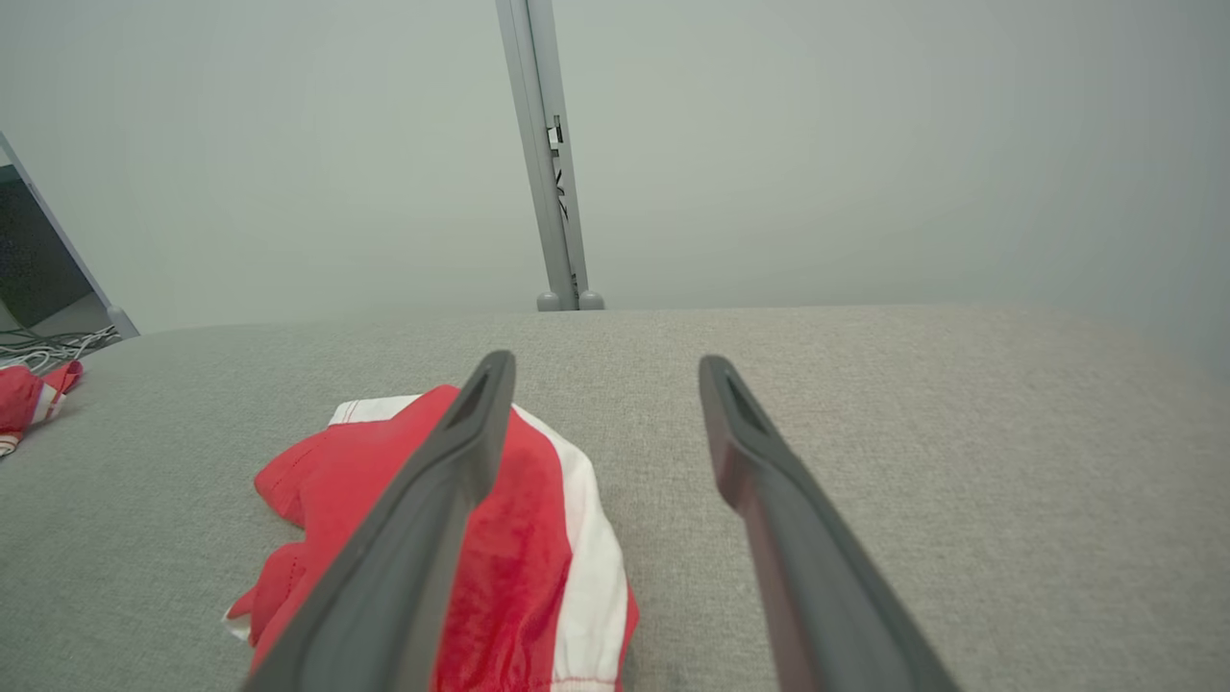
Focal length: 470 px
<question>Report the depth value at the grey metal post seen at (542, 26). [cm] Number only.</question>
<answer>56</answer>
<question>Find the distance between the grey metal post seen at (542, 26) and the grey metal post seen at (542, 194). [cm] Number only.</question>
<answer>20</answer>
